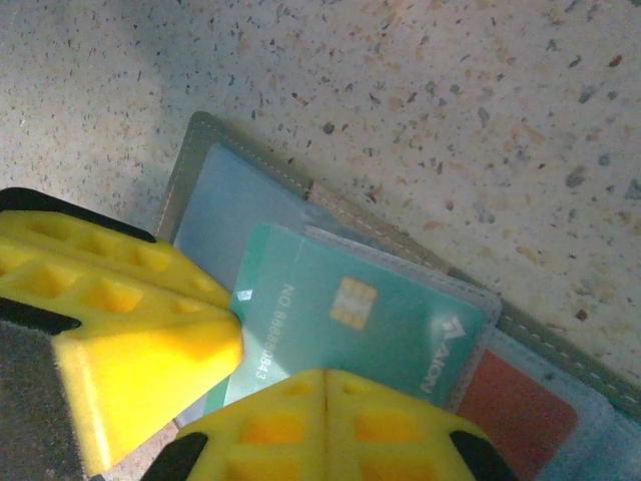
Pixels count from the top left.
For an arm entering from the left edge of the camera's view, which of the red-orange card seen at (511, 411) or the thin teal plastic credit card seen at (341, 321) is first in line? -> the thin teal plastic credit card
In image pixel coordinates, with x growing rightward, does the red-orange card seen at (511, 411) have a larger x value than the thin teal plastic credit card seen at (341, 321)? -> yes
